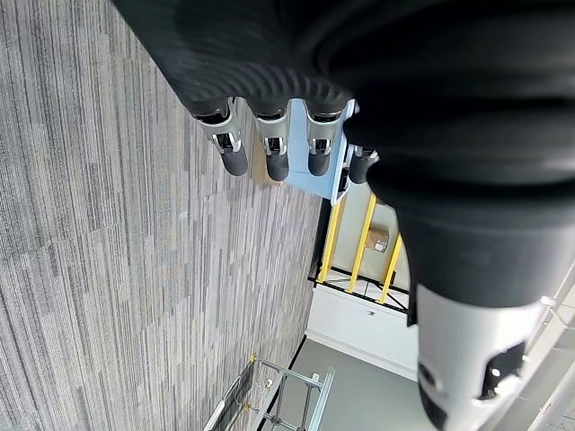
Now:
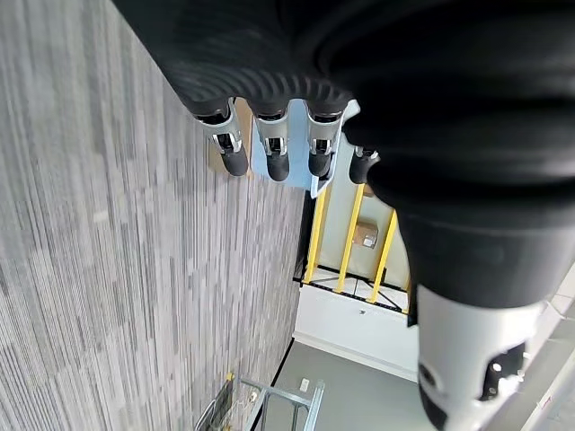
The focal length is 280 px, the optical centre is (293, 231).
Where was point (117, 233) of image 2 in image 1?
[190, 228]
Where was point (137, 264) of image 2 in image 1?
[199, 252]
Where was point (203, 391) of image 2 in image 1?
[232, 367]
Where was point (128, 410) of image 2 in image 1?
[182, 367]
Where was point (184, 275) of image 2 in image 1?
[227, 263]
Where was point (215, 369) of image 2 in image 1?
[242, 348]
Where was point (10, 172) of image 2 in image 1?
[141, 184]
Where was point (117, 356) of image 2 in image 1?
[180, 321]
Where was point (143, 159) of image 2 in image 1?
[210, 174]
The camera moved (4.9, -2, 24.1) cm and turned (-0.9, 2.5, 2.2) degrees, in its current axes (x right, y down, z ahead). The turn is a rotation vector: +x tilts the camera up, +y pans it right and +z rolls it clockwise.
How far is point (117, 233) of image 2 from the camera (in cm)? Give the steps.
In image 1: (190, 228)
Lens distortion: small
With the camera's turn undone = (190, 228) rotated by (0.9, -2.5, -2.2) degrees = (176, 228)
Disparity in x = 176 - 117 = 59 px
Pixels from centre = 176 - 293 = -117 px
Depth = (focal length · move right - pixels from centre · move ahead) / disparity = (280 · 4.9 - (-117) · 24.1) / 59 = (1372 - (-2819.7)) / 59 = 4191.7 / 59 = 71.0 cm
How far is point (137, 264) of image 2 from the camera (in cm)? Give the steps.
In image 1: (199, 252)
Lens distortion: small
With the camera's turn undone = (199, 252) rotated by (0.9, -2.5, -2.2) degrees = (186, 252)
Disparity in x = 186 - 137 = 49 px
Pixels from centre = 186 - 293 = -107 px
Depth = (focal length · move right - pixels from centre · move ahead) / disparity = (280 · 4.9 - (-107) · 24.1) / 49 = (1372 - (-2578.7)) / 49 = 3950.7 / 49 = 80.6 cm
